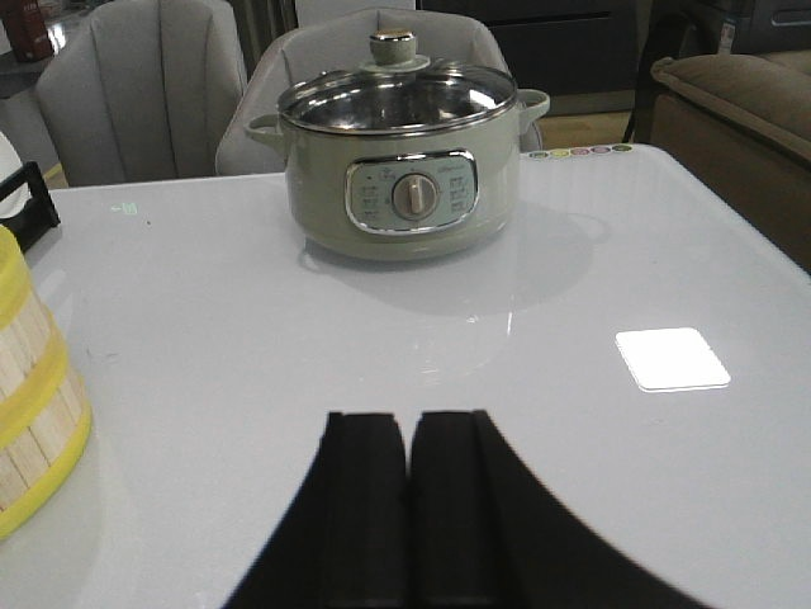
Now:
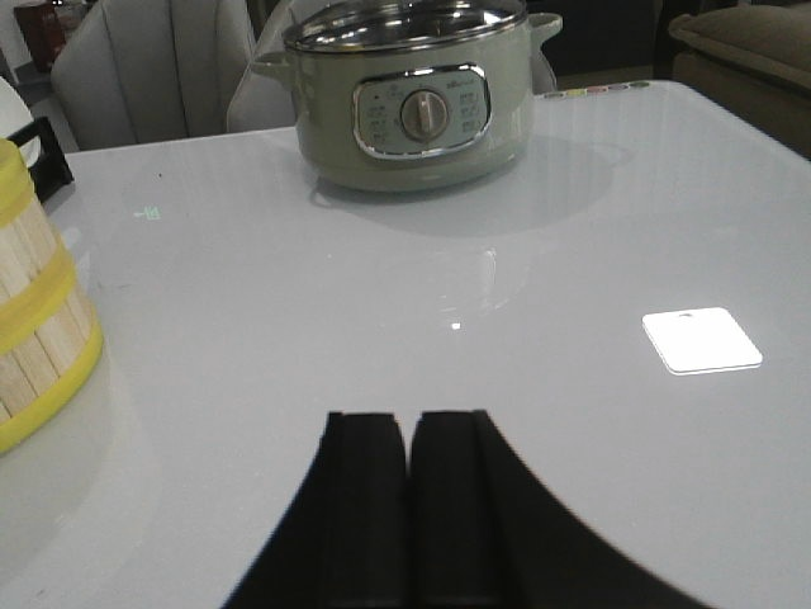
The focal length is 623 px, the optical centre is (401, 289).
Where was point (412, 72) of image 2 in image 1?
[404, 157]
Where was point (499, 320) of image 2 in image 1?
hidden
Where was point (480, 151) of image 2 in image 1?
[468, 227]
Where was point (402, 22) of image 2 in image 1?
[394, 85]
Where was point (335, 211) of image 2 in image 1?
[323, 277]
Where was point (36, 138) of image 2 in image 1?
[23, 185]
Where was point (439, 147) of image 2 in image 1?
[428, 226]
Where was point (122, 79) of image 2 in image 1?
[108, 97]
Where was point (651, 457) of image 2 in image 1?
hidden
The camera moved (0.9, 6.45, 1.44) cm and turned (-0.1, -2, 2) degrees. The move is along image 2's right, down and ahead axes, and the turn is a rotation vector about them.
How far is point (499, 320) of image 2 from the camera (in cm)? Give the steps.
Match in image 1: hidden, so can't triangulate
Depth: about 41.6 cm
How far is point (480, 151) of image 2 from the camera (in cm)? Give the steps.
Match in image 1: (468, 227)
Lens distortion: small
Corrected for the turn = (468, 227) rotated by (0.1, 2, -2) degrees = (488, 223)
Parallax in y = 223 - 151 = 72 px
Pixels from centre = 223 - 289 = -66 px
Depth = (focal length * move down - pixels from centre * move ahead) / parallax = (623 * 6.45 - (-66) * 1.44) / 72 = (4018.35 - (-95.04)) / 72 = 4113.39 / 72 = 57.1 cm
